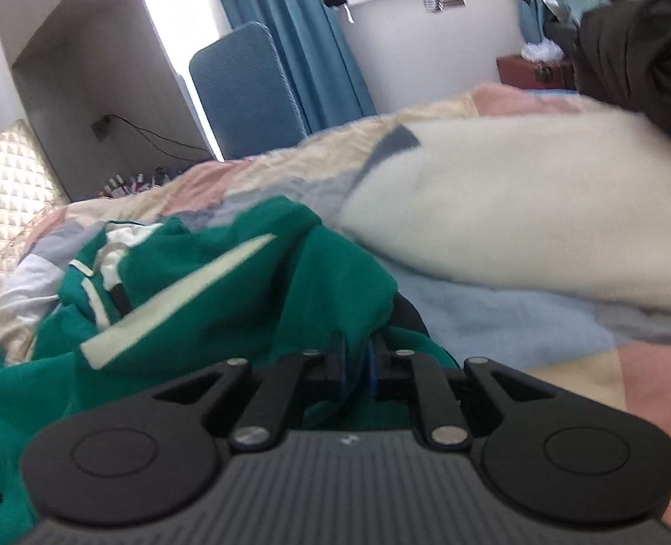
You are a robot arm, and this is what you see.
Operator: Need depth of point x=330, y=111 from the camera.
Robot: It's roughly 1833 millimetres from the lens.
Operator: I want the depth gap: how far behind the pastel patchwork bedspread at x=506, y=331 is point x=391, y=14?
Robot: 1406 millimetres, approximately.
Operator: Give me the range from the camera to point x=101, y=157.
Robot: 1169 millimetres, roughly.
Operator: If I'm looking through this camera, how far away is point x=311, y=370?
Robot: Its depth is about 95 millimetres.
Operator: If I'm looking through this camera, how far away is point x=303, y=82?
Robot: It's 1727 millimetres away.
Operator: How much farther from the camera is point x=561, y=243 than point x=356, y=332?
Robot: Looks like 70 millimetres.
